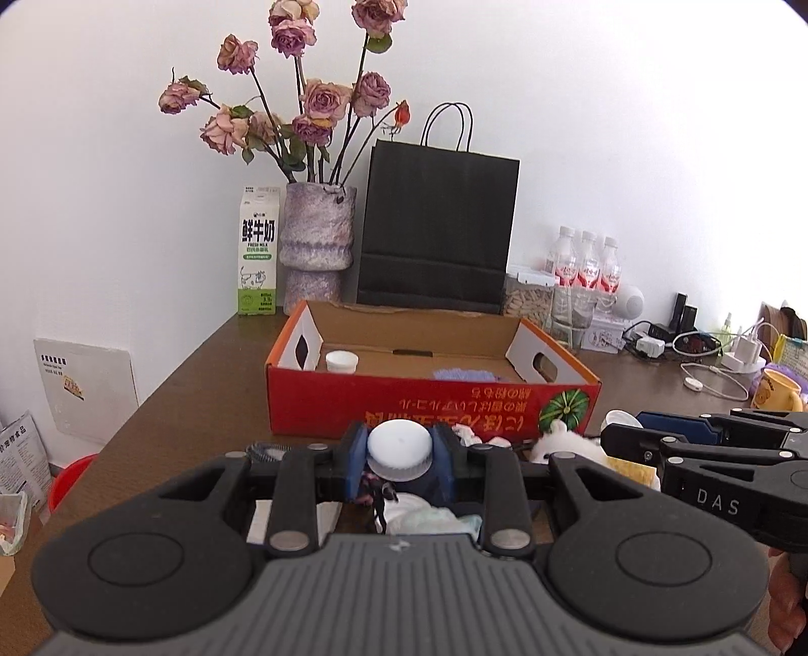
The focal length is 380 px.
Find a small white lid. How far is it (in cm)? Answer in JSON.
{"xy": [342, 361], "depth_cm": 45.8}
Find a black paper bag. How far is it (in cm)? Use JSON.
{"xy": [436, 227], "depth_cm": 60.3}
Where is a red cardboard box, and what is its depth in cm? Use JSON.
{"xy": [404, 403], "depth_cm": 31.9}
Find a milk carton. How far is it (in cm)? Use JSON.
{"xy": [257, 249], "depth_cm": 60.2}
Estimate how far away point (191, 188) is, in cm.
64.1
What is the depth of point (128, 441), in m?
0.268
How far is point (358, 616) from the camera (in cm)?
4.2
